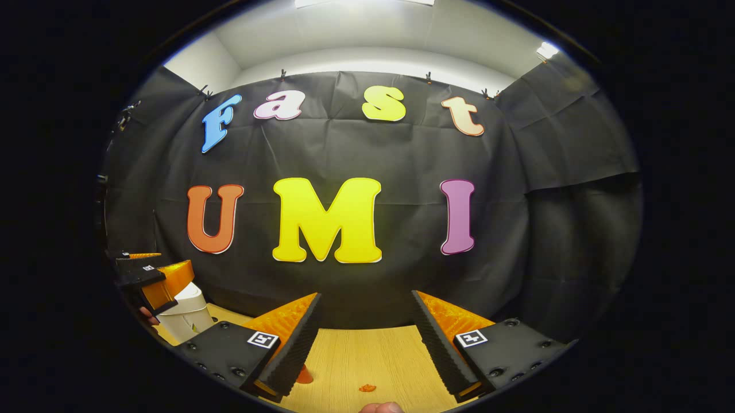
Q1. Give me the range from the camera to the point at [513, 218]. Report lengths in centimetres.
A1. 67.3 cm

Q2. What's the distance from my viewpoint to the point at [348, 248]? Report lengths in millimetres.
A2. 558 mm

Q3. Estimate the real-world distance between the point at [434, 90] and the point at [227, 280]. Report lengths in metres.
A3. 1.436 m

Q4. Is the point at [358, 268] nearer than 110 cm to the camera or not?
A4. yes

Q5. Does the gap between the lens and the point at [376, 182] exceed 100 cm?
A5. no

